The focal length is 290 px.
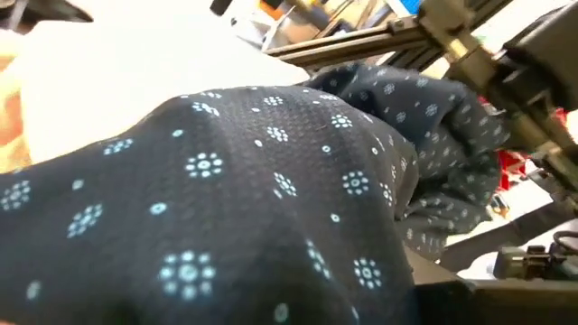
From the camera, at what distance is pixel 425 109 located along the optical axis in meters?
0.156

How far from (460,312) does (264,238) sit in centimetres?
2.9

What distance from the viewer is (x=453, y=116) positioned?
16.0 cm

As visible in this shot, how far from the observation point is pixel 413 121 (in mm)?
157

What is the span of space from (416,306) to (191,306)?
33 millimetres

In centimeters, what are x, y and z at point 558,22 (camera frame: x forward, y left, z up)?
(18.4, -16.9, 9.1)

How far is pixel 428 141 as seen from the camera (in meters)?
0.155

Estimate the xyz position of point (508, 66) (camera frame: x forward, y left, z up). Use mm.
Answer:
(207, -156, 71)

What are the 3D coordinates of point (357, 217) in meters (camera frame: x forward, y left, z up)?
(0.069, -0.015, -0.012)

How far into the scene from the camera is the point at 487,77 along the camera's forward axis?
21.5cm

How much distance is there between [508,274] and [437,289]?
0.253 metres

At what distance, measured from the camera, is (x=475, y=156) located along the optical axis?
0.173 m

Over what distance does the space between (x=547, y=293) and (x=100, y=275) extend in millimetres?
58

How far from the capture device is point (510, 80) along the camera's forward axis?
0.202m

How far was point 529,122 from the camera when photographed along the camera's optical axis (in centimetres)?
20.8

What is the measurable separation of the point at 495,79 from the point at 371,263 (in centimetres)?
21.9

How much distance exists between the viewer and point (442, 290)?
38mm

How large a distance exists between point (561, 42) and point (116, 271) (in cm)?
26.1
